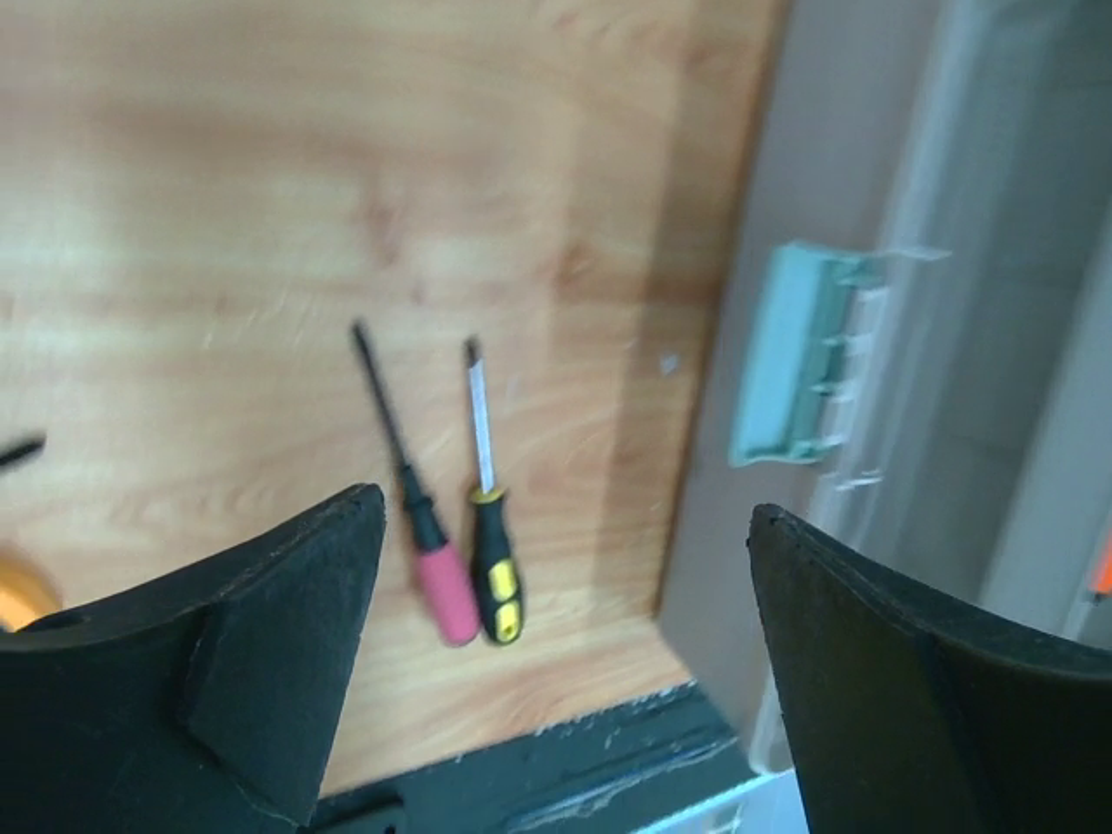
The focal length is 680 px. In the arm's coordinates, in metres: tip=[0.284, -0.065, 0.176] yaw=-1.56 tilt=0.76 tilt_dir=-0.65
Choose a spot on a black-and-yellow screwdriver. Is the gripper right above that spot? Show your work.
Black-and-yellow screwdriver: at (496, 577)
Spot straight below the gripper: (373, 362)
Offset right in the image ~ 0.048 m
Offset up in the image ~ -0.108 m
Image right, in the arm's axes = (cos(yaw), sin(yaw)) = (cos(-1.56), sin(-1.56)) = (0.011, -1.000)
Image up, in the arm's axes = (-sin(yaw), cos(yaw)) = (1.000, 0.011)
Move = offset right * image right + offset up * image up = 0.048 * (0.011, -1.000) + (-0.108) * (1.000, 0.011) = (-0.107, -0.049) m
New position = tip + move = (0.284, -0.065) + (-0.107, -0.049) = (0.177, -0.114) m
Distance to move = sqrt((-0.107)**2 + (-0.049)**2) = 0.118 m
Lined up (within 0.02 m)? 0.118 >= 0.02, so no
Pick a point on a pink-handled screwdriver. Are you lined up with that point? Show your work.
Pink-handled screwdriver: at (445, 582)
Spot straight below the gripper: (373, 362)
Offset right in the image ~ 0.023 m
Offset up in the image ~ -0.104 m
Image right, in the arm's axes = (cos(yaw), sin(yaw)) = (cos(-1.56), sin(-1.56)) = (0.011, -1.000)
Image up, in the arm's axes = (-sin(yaw), cos(yaw)) = (1.000, 0.011)
Move = offset right * image right + offset up * image up = 0.023 * (0.011, -1.000) + (-0.104) * (1.000, 0.011) = (-0.104, -0.024) m
New position = tip + move = (0.284, -0.065) + (-0.104, -0.024) = (0.180, -0.089) m
Distance to move = sqrt((-0.104)**2 + (-0.024)**2) = 0.107 m
Lined up (within 0.02 m)? 0.107 >= 0.02, so no
